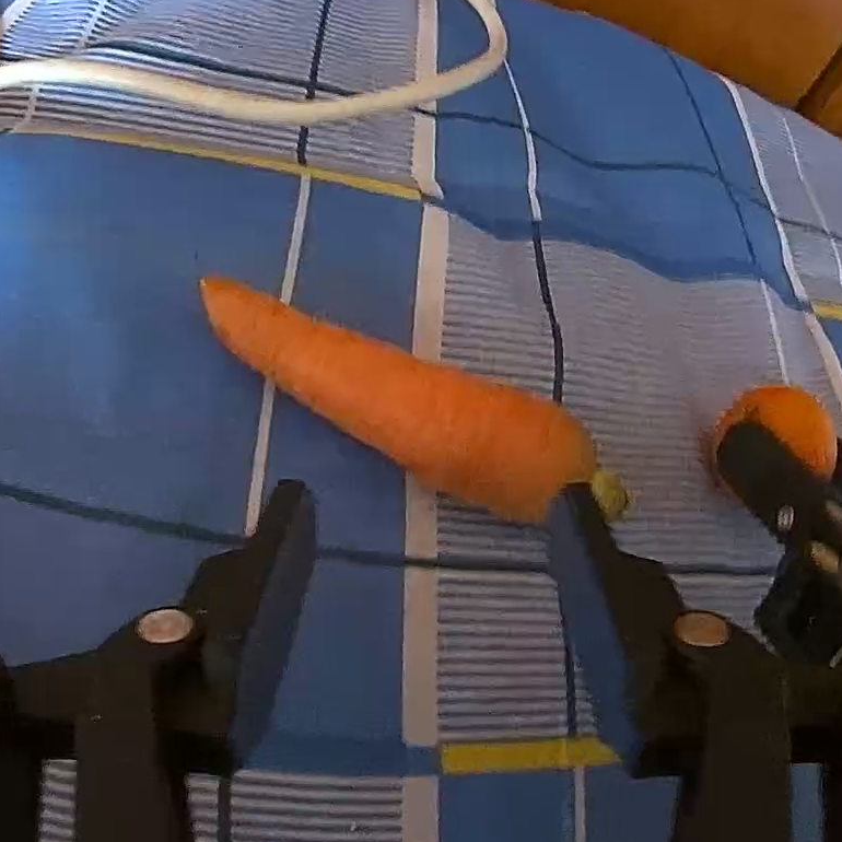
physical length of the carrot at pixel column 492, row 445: 0.11 m
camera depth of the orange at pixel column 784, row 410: 0.18 m
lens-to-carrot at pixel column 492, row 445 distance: 0.15 m
